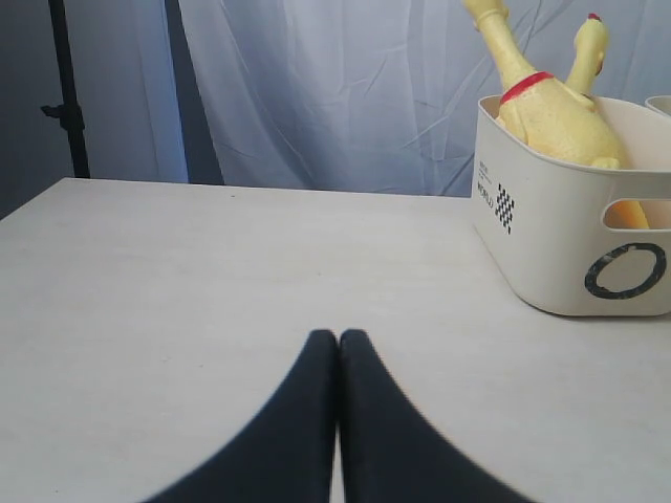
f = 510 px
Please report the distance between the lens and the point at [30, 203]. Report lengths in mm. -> Around 648 mm.
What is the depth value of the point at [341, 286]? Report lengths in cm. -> Around 49.4 cm.
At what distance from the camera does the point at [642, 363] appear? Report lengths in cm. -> Around 40.9 cm.
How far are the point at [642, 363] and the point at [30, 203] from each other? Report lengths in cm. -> Around 67.6 cm.
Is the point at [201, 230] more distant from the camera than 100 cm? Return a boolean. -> False
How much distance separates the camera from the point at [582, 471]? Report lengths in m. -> Around 0.322 m.
